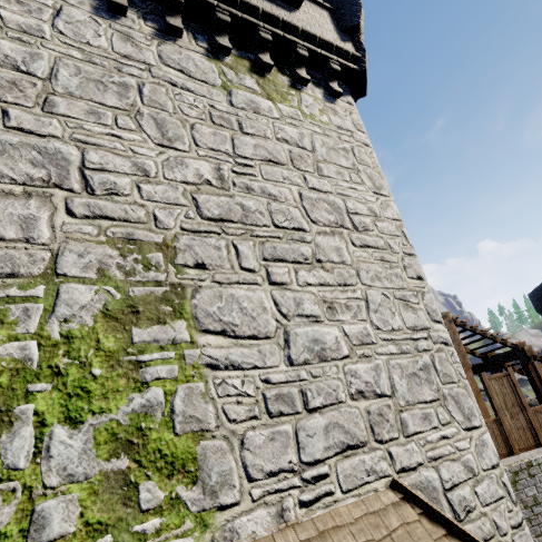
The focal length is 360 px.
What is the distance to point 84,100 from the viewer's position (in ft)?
17.1

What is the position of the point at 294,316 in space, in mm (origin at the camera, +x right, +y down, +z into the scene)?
(343, 688, 5265)

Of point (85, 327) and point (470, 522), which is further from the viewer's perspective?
point (470, 522)

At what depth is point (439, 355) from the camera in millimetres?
6509

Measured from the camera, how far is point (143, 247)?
457 centimetres

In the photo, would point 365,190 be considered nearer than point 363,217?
No

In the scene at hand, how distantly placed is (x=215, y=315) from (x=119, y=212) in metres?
1.83

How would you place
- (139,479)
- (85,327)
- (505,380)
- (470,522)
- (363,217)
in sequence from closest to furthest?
(139,479) < (85,327) < (470,522) < (363,217) < (505,380)

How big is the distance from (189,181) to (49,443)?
383 cm

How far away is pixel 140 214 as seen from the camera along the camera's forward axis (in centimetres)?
479

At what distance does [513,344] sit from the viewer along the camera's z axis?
1199 cm

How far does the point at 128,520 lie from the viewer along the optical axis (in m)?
3.17

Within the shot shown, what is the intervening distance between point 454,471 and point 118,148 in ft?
22.9

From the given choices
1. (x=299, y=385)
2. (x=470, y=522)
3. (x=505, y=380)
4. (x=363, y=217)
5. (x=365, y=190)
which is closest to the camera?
(x=299, y=385)

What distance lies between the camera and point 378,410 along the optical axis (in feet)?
17.2

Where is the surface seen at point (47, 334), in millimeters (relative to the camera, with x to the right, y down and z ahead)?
(-2291, 655, 3573)

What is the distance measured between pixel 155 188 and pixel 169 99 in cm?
198

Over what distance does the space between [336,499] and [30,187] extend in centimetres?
527

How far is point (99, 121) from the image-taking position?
5.17m

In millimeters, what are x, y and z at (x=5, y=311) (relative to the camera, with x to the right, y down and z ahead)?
(-2655, 405, 3488)

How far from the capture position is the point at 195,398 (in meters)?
3.99

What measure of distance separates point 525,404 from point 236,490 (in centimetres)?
1011

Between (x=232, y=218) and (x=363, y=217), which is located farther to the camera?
(x=363, y=217)
